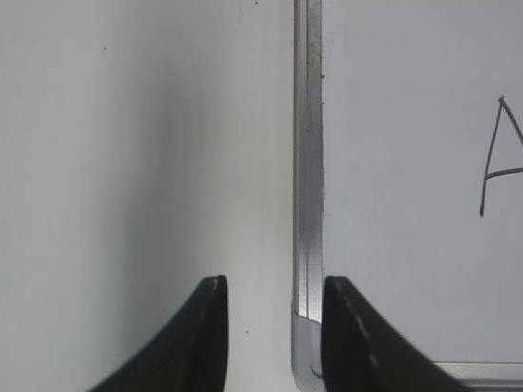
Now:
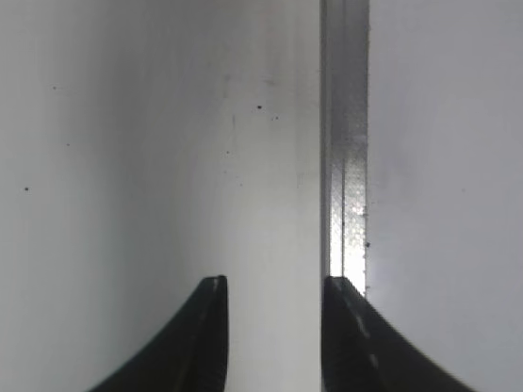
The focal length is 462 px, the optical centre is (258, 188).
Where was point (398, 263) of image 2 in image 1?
[337, 94]
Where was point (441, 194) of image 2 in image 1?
[361, 51]
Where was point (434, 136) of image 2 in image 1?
[355, 16]
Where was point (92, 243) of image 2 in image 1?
[137, 81]
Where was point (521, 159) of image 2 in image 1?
[408, 31]
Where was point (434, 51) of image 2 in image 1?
out of view
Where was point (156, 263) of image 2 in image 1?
[179, 95]
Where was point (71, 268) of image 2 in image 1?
[121, 97]
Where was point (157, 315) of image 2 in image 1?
[178, 130]
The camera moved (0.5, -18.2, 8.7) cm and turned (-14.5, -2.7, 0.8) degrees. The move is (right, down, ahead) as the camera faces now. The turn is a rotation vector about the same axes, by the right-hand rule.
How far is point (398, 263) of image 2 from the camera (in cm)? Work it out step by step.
Same point in image 1: (337, 94)
Lens distortion: small
Corrected for the turn = (337, 94) rotated by (14.5, 2.7, -0.8) degrees = (366, -40)
Parallax in y = -40 - 263 = -303 px
Pixels from centre = -40 - 188 = -228 px
Depth = (focal length × move down - pixels from centre × move ahead) / parallax = (462 × (-18.2) - (-228) × 8.7) / (-303) = (-8408.4 - (-1983.6)) / (-303) = -6424.8 / (-303) = 21.2 cm
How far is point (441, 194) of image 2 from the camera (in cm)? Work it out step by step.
Same point in image 1: (361, 51)
Lens distortion: small
Corrected for the turn = (361, 51) rotated by (14.5, 2.7, -0.8) degrees = (395, -95)
Parallax in y = -95 - 194 = -289 px
Pixels from centre = -95 - 188 = -283 px
Depth = (focal length × move down - pixels from centre × move ahead) / parallax = (462 × (-18.2) - (-283) × 8.7) / (-289) = (-8408.4 - (-2462.1)) / (-289) = -5946.3 / (-289) = 20.6 cm
